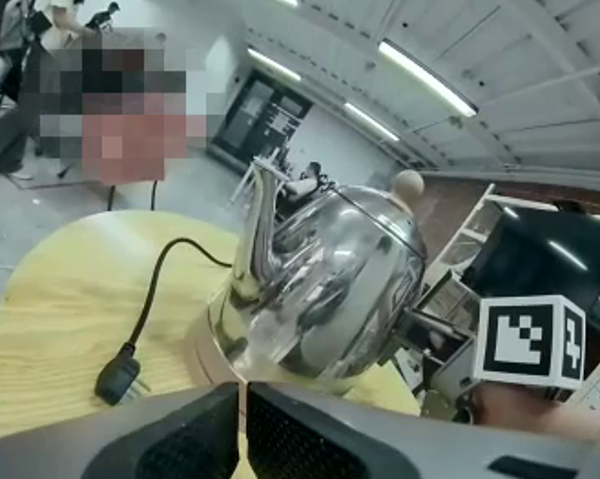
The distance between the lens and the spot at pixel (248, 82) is 4.92 meters.
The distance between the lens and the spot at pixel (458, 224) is 3.98 meters.
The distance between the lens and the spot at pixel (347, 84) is 5.09 meters.
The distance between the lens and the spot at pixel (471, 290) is 1.97 meters.
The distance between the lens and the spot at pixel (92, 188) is 1.65 meters.
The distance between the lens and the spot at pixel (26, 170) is 1.27 meters.
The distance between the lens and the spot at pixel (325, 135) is 5.31 meters.
